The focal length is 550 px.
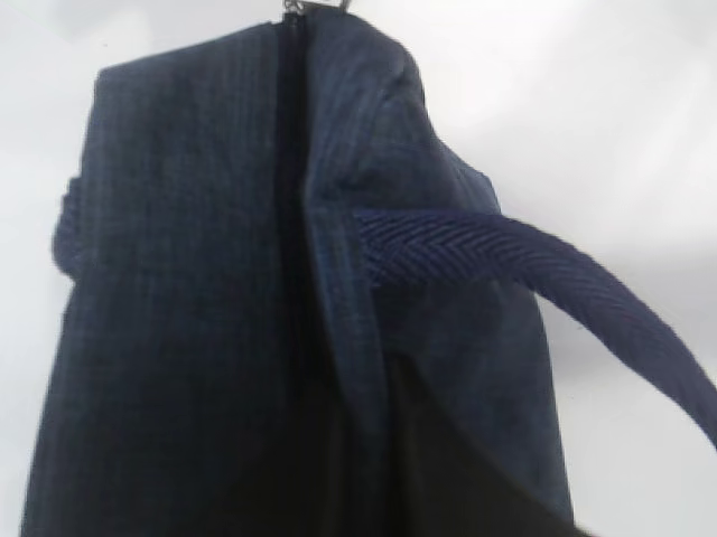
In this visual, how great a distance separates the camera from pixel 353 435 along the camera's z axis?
0.291ft

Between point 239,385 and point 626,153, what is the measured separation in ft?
0.559

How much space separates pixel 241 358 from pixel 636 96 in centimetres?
18.0

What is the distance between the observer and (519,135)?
21.4 centimetres

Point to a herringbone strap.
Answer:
(538, 281)

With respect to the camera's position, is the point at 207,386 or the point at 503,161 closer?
the point at 207,386

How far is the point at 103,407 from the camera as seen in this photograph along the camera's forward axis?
90mm

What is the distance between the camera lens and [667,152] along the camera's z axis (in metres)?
0.200

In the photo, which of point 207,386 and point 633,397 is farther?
point 633,397

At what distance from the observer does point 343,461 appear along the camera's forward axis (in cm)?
7.9

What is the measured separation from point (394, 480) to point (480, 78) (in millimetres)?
179

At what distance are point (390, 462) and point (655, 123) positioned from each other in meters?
0.174

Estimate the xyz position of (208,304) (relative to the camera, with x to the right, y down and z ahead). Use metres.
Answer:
(-0.028, 0.009, 0.101)

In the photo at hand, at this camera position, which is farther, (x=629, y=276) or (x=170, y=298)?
(x=629, y=276)

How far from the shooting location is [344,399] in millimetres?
95

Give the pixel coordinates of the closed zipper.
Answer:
(294, 168)

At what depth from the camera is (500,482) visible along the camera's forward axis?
2.86 inches

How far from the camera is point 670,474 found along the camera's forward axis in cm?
18.8

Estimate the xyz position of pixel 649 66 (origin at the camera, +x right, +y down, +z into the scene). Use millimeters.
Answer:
(107, -69, 206)
